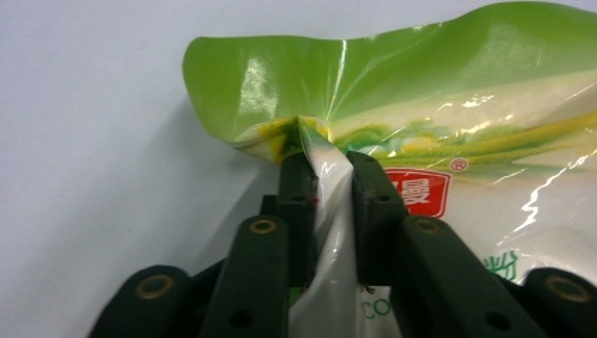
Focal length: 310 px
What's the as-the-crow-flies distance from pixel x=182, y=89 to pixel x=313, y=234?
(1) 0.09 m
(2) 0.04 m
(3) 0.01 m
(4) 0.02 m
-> 1
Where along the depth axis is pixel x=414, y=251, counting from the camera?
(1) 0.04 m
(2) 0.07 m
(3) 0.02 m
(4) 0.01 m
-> 2
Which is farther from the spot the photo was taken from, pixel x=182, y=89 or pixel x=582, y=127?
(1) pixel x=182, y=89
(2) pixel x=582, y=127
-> 1
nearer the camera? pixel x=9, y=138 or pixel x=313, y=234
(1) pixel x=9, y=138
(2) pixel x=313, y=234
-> 2
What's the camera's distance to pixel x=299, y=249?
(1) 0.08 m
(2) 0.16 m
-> 1
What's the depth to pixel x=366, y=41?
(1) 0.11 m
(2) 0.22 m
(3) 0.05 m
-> 1
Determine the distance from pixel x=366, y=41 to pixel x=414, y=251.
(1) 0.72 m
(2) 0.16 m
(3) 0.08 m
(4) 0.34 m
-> 3
